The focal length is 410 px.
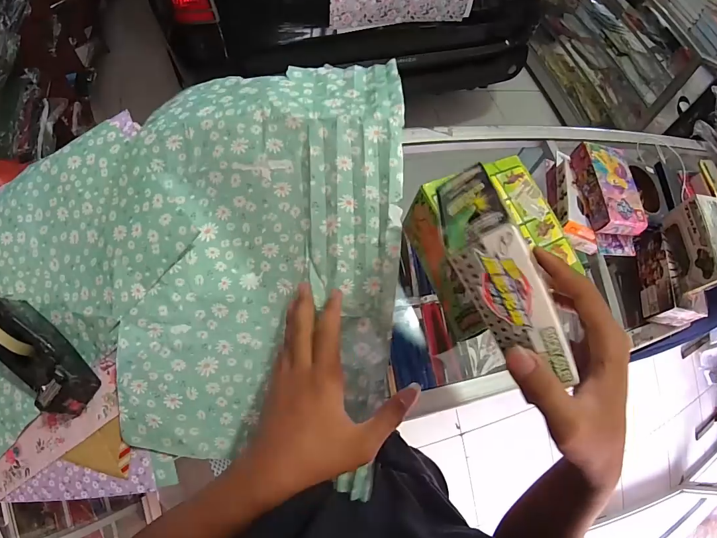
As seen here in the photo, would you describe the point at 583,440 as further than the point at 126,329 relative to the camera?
No

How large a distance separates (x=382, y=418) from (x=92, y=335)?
1.099ft

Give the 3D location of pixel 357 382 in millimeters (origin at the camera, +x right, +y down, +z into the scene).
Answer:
(0, 100, 352)

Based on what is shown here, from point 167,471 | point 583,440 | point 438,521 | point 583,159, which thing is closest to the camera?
point 583,440

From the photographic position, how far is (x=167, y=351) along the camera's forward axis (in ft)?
1.239

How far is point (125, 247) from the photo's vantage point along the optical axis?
1.267ft

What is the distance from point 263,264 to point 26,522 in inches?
37.53

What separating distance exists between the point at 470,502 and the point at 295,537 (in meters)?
1.370

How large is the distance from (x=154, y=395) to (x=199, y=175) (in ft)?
0.795

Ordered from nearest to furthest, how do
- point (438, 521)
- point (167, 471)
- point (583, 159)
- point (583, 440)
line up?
1. point (583, 440)
2. point (438, 521)
3. point (167, 471)
4. point (583, 159)

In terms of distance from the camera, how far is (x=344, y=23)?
1.057 metres

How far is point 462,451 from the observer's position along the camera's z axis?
1.410 meters

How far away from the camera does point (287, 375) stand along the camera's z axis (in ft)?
1.068

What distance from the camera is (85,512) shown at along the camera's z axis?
31.97 inches

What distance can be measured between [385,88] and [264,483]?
0.386 m

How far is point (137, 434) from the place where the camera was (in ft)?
1.180

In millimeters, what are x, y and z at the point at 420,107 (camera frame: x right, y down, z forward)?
(287, -689, 1647)

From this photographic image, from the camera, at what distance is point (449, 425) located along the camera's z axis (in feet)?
4.682

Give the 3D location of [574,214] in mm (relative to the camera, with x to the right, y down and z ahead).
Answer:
(281, -73, 470)

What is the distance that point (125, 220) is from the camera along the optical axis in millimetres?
401

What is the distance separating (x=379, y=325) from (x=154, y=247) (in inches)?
9.56

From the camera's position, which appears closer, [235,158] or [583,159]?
[235,158]
